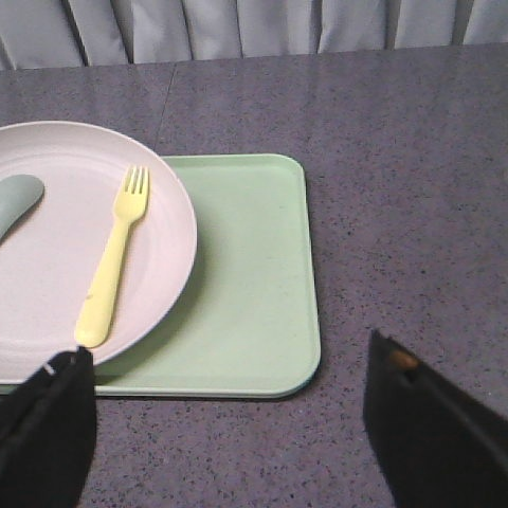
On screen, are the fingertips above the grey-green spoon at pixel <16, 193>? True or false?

false

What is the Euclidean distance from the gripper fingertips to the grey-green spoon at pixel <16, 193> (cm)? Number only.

40

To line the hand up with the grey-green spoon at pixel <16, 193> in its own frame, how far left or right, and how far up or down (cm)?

18 to the left, 5 down

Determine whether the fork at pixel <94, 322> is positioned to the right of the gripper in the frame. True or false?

false

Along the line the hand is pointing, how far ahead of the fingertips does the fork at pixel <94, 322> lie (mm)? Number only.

230

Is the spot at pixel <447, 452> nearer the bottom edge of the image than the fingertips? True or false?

true

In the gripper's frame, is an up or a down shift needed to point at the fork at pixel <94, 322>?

down

